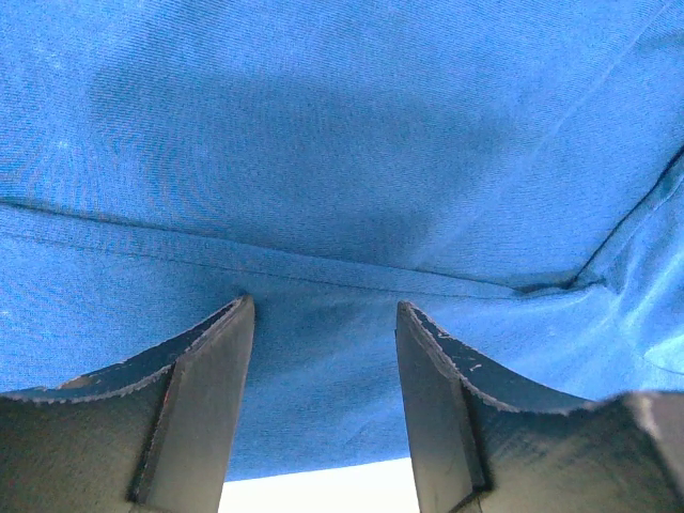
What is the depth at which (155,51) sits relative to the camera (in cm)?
11.6

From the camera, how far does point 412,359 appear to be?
11.6 centimetres

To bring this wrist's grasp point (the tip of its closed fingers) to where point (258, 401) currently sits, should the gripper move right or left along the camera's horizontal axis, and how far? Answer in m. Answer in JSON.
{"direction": "left", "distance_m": 0.027}

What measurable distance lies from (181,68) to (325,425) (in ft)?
0.493

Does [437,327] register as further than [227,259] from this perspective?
No

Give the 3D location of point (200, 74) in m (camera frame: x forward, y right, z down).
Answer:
(0.122, -0.041, -0.054)

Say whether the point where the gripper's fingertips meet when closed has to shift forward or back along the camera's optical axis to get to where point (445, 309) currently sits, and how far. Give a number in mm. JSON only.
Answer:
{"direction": "forward", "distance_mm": 39}

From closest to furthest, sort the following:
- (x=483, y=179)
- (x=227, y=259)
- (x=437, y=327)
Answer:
(x=437, y=327) < (x=227, y=259) < (x=483, y=179)

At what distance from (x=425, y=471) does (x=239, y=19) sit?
0.130 meters

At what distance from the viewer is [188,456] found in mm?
88

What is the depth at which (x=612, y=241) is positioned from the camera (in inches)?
8.39

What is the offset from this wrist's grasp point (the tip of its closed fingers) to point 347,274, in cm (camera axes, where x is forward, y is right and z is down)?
(1.2, 0.9, -1.2)

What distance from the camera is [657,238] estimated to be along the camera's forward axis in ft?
0.711

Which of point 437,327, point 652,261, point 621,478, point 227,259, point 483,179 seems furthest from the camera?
point 652,261

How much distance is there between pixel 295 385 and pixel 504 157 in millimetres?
127

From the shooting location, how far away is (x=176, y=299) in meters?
0.142

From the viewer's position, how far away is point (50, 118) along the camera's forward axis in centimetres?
11.2

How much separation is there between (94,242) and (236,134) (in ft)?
0.178

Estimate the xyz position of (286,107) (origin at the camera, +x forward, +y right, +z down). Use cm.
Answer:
(13.4, -1.7, -4.9)

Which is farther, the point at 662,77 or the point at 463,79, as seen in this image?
the point at 662,77

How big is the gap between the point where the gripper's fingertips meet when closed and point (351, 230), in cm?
3.1

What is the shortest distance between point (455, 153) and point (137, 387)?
13.7 cm

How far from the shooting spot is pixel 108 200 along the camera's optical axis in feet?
0.413

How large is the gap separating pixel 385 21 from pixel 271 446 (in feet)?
0.557

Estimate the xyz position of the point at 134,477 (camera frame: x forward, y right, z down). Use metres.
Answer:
(0.067, -0.033, 0.035)

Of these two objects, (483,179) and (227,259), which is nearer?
(227,259)

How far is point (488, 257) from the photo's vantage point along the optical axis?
0.187 metres
